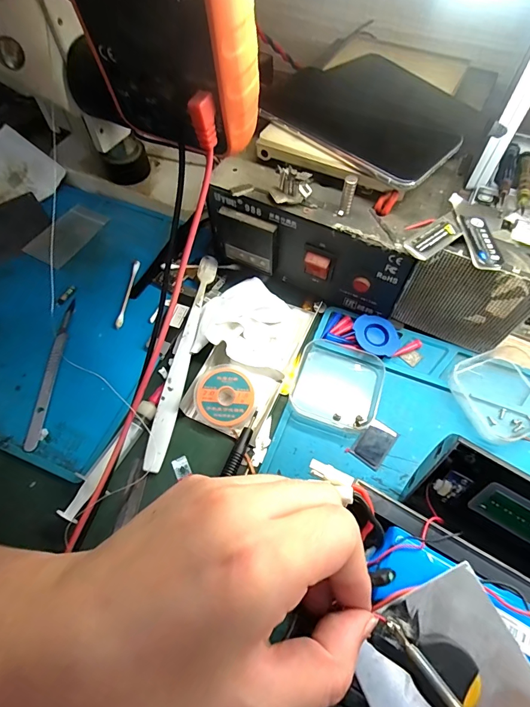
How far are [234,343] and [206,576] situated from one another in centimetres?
18.8

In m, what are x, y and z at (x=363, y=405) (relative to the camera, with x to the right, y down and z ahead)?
(0.072, 0.038, 0.277)

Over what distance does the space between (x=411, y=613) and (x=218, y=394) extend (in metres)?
0.17

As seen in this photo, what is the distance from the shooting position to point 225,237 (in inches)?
12.08

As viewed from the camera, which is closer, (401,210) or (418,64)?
(401,210)

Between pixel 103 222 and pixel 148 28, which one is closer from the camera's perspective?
pixel 148 28

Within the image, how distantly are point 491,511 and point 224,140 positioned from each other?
0.836 feet

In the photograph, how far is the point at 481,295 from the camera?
0.25 meters

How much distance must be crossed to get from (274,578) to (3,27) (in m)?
0.31

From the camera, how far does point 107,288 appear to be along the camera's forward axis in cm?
32.5

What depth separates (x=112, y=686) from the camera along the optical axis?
11.3cm

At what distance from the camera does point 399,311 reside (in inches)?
11.72

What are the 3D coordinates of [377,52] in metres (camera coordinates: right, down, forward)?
(0.098, -0.262, 0.327)

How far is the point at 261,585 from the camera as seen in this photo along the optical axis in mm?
117

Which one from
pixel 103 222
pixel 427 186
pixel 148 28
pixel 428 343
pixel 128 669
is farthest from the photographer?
pixel 103 222

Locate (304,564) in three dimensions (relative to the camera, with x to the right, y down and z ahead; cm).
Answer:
(1.3, 7.0, 12.4)

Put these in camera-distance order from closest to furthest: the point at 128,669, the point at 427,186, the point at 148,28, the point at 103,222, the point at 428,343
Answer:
the point at 128,669 → the point at 148,28 → the point at 427,186 → the point at 428,343 → the point at 103,222

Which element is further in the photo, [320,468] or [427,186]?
[427,186]

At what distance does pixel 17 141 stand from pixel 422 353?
424 mm

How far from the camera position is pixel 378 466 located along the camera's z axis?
256 millimetres

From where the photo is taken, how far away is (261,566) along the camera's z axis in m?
0.12

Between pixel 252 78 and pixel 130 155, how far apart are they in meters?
0.22

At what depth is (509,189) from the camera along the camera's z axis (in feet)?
1.19
